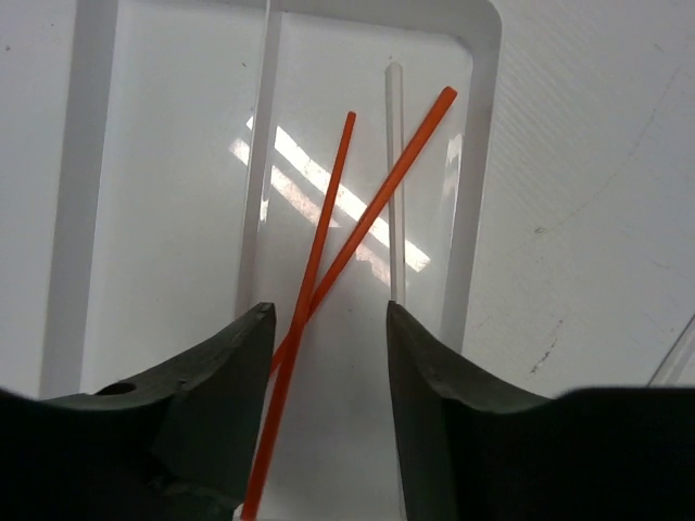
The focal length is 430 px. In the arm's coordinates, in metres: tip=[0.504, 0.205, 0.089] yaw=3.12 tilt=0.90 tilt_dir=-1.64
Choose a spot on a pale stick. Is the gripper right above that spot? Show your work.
Pale stick: at (395, 119)
Spot straight below the gripper: (329, 300)
Offset right in the picture ~ 0.033 m
Offset up in the picture ~ 0.091 m
Picture right, in the arm's axes = (cos(yaw), sin(yaw)) = (cos(3.12), sin(3.12)) = (-1.000, 0.022)
Picture up, in the arm's axes = (-sin(yaw), cos(yaw)) = (-0.022, -1.000)
Move = offset right * picture right + offset up * picture up = 0.033 * (-1.000, 0.022) + 0.091 * (-0.022, -1.000) = (-0.035, -0.090) m
New position = tip + move = (0.504, 0.205) + (-0.035, -0.090) = (0.469, 0.115) m
Length of the move = sqrt((-0.035)**2 + (-0.090)**2) = 0.097 m
Lined up (within 0.02 m)? 0.097 >= 0.02, so no
